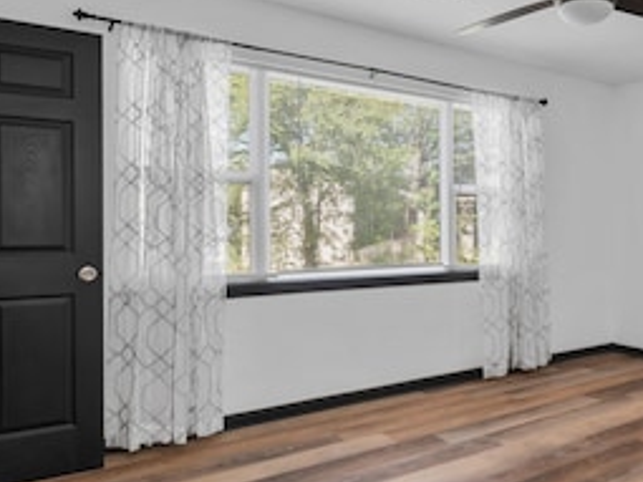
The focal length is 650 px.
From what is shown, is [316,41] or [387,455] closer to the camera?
[387,455]

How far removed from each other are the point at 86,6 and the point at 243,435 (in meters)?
2.43

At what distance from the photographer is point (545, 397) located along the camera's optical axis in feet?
13.8

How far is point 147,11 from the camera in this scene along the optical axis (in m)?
3.84

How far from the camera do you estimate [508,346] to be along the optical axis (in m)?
4.84

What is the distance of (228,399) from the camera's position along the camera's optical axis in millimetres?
4033

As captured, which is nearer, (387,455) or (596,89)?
(387,455)

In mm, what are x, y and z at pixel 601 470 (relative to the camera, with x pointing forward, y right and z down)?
(2901, 1355, 1117)

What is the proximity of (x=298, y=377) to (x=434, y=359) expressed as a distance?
105 cm

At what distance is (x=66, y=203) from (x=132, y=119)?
0.57 meters

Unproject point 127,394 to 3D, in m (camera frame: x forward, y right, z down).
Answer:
(3.76, -0.94, 0.81)

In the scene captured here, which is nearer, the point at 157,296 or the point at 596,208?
the point at 157,296

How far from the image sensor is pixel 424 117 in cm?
481

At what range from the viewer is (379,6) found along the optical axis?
392cm

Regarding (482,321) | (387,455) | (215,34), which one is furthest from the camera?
(482,321)

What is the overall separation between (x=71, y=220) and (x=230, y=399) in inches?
52.0

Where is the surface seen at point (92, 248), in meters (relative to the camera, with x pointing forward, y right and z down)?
(3.57, -1.05, 0.04)

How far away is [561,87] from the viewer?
5.20 metres

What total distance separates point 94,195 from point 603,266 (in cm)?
412

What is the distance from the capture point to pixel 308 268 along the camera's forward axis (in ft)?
14.3

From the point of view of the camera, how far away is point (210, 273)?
3910mm

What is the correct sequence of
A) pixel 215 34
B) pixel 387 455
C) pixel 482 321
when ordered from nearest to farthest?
pixel 387 455, pixel 215 34, pixel 482 321

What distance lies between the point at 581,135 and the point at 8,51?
162 inches
